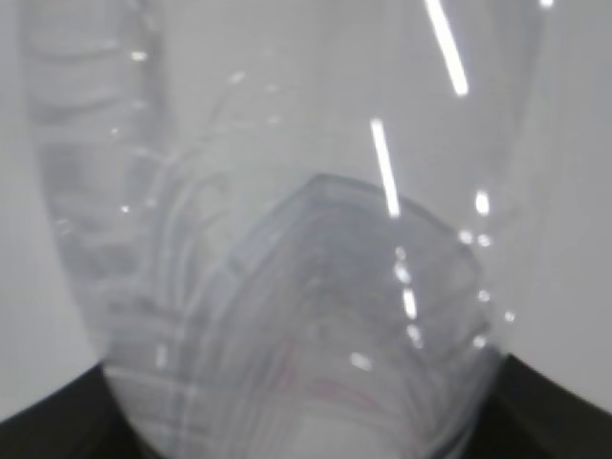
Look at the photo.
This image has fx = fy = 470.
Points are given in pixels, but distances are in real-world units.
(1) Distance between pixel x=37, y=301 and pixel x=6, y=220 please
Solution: roughly 5 cm
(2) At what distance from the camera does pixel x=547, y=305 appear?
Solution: roughly 27 cm
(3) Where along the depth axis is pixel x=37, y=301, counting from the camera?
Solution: roughly 29 cm
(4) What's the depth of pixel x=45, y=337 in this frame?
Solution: roughly 30 cm
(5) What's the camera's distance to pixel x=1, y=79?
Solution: roughly 27 cm
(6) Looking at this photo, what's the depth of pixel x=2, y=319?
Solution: roughly 29 cm
